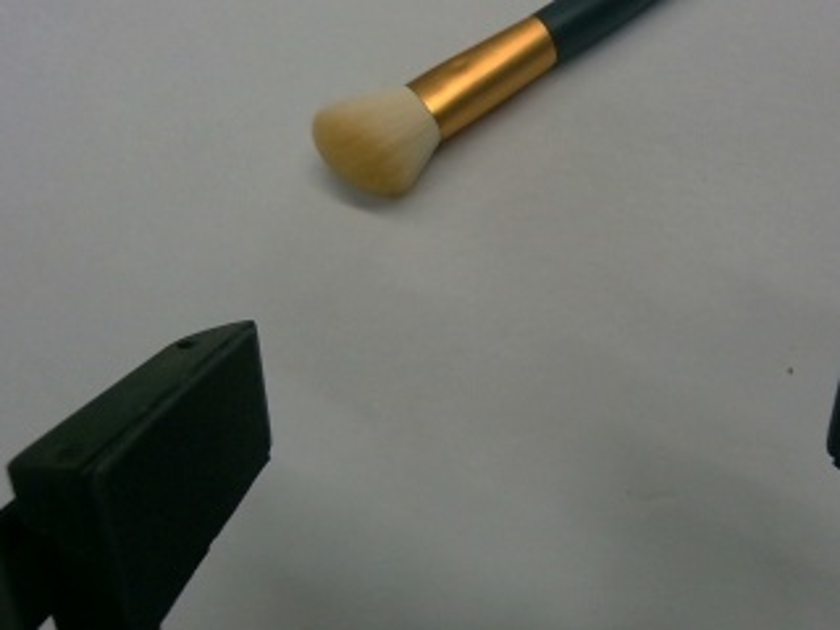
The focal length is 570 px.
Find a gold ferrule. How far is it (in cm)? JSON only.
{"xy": [484, 74], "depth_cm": 17.3}
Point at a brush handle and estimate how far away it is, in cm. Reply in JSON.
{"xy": [576, 27], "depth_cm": 17.9}
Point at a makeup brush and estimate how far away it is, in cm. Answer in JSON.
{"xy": [379, 132], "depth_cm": 16.2}
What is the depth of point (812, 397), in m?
0.141
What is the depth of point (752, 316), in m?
0.151
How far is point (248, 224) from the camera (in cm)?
18.2
